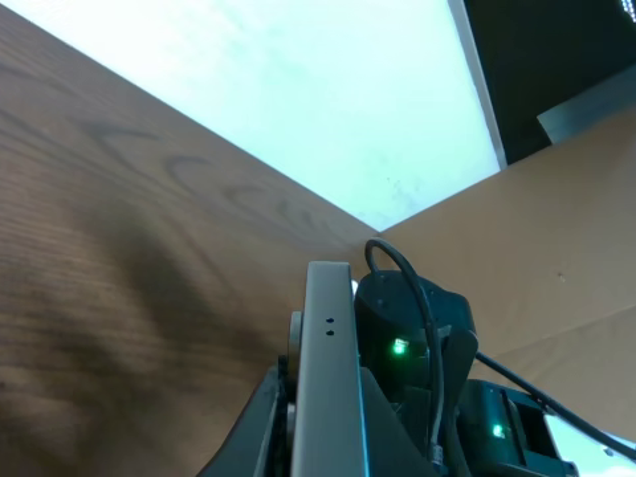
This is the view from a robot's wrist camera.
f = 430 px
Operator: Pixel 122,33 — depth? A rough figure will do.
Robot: About 45 cm from the camera.
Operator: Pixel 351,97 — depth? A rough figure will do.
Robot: About 67 cm from the camera.
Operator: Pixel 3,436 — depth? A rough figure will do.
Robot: About 25 cm from the camera.
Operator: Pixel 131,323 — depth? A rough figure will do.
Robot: About 36 cm from the camera.
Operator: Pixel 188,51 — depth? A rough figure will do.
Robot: About 50 cm from the camera.
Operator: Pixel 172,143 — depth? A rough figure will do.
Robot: About 53 cm from the camera.
